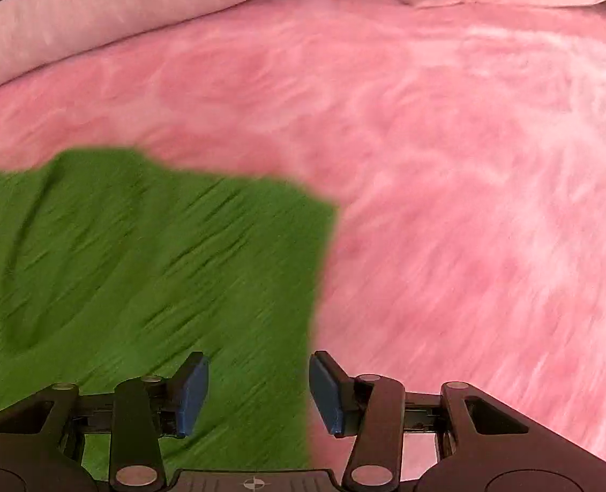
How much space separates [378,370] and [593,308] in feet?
0.426

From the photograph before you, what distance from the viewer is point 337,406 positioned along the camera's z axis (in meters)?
0.094

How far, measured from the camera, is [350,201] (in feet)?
0.752

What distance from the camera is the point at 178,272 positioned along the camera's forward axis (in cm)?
19.8

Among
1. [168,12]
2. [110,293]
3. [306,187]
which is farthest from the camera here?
[168,12]

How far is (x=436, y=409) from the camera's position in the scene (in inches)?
3.35

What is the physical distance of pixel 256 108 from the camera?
0.284m

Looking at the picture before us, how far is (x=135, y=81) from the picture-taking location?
32.6cm

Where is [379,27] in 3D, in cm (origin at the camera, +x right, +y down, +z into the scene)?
(8.1, -21.6, 34.6)

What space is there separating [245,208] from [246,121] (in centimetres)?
9.4

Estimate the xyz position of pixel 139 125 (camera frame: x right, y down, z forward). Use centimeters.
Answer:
(-12.8, -9.9, 28.8)

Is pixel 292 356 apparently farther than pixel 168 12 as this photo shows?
No

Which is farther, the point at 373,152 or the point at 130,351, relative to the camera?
the point at 373,152

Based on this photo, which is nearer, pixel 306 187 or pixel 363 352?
pixel 363 352

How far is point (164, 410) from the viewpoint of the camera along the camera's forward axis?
0.280ft

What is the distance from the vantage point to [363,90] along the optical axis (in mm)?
287

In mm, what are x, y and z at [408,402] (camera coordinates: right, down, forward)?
(26, 37, 88)

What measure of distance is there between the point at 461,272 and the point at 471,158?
0.292ft

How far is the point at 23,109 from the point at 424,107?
0.397 metres

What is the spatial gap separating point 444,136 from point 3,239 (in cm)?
31.4

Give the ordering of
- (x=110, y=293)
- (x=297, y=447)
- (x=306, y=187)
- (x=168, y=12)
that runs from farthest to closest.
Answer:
1. (x=168, y=12)
2. (x=306, y=187)
3. (x=110, y=293)
4. (x=297, y=447)

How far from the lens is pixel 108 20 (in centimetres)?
35.6

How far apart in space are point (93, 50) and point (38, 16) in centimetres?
8.8
